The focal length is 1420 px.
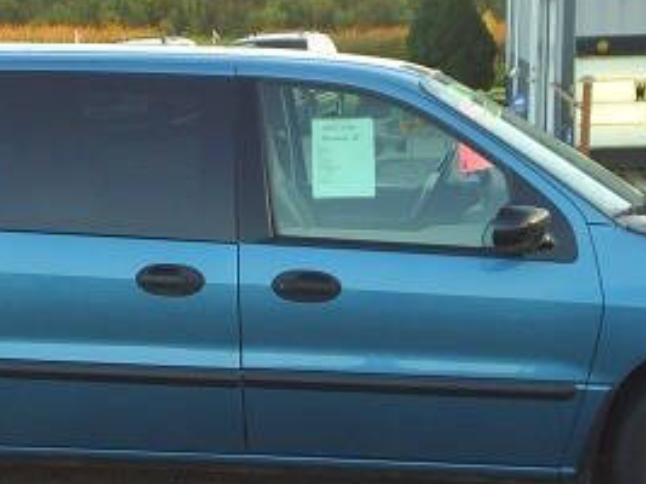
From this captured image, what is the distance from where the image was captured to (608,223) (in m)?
4.86

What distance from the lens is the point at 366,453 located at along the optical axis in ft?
16.2

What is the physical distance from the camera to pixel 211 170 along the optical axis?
16.3 ft

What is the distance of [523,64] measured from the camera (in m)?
22.0

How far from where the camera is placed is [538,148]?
5.19 metres

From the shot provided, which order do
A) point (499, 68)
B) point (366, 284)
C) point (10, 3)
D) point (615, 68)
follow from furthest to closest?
point (10, 3) > point (499, 68) > point (615, 68) > point (366, 284)

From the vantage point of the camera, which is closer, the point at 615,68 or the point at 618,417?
the point at 618,417

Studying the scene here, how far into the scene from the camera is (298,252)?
4.84 metres

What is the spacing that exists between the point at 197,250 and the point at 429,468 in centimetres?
111

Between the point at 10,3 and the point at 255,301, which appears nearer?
the point at 255,301

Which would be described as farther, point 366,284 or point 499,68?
point 499,68

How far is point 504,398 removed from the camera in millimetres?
4810

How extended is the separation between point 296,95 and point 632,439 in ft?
5.45

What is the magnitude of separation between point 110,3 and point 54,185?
5929 centimetres

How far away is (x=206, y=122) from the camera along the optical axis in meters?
5.00

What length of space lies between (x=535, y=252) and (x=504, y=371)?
41 cm

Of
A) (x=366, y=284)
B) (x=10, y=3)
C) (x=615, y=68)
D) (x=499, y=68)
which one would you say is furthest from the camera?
(x=10, y=3)

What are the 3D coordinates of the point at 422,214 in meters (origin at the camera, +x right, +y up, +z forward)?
(0.34, 0.10, 4.91)

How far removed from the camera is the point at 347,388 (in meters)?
4.84

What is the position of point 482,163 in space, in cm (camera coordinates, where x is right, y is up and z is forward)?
(55, 27, 493)

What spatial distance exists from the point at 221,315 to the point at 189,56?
97 centimetres

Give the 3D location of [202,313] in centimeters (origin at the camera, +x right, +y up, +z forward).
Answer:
(-41, -24, 485)

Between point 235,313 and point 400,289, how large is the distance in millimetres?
567
